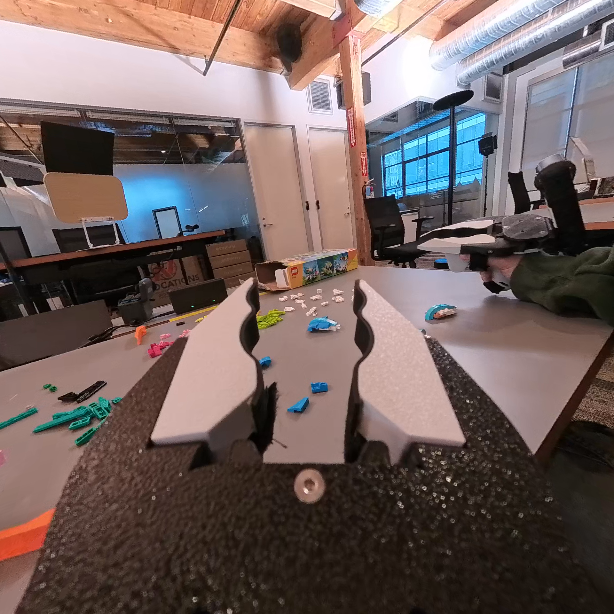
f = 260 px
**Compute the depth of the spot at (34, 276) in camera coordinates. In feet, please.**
Approximately 4.4 feet.

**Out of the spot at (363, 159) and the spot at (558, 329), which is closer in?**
The spot at (558, 329).

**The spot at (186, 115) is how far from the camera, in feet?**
Approximately 11.2 feet.

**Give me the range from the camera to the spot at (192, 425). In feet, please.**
Approximately 0.2 feet.

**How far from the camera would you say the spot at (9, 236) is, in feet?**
Approximately 6.2 feet.

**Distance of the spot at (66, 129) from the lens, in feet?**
Approximately 3.8 feet.

